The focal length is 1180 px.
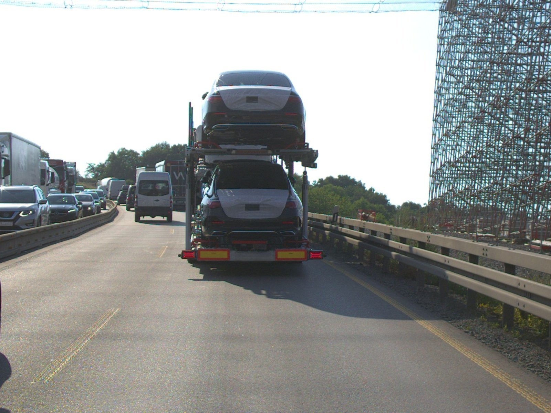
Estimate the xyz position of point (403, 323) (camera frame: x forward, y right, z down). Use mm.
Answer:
(13752, 1494, 1351)

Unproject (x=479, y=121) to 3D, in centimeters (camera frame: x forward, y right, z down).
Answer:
(6426, 1110, -462)

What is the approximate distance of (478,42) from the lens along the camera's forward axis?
67.2 meters

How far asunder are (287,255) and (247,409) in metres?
12.1

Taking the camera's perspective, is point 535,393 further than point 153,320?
No

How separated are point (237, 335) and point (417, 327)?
2192mm

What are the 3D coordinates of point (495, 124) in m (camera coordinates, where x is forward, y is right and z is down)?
(64.38, 12.00, -4.43)

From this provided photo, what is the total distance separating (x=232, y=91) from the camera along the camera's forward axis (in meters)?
20.5

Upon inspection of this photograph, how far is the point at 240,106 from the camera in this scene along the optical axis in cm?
2042

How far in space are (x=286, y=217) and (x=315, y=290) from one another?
245cm

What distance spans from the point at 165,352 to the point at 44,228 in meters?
20.3

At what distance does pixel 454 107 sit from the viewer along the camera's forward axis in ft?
255

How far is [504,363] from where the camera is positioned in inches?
419

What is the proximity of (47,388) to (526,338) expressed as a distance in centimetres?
535

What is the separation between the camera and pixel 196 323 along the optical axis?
13632 millimetres

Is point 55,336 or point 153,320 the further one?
point 153,320

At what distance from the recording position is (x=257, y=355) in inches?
431

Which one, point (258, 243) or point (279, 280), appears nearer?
point (279, 280)

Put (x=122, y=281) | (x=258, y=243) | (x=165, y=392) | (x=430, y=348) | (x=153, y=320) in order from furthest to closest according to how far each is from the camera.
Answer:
(x=258, y=243)
(x=122, y=281)
(x=153, y=320)
(x=430, y=348)
(x=165, y=392)

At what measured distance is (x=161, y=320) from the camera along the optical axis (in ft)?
45.9

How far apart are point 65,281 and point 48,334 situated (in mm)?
7510

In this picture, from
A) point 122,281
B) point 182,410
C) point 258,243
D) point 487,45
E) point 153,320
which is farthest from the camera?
point 487,45

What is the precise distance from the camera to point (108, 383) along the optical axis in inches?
363
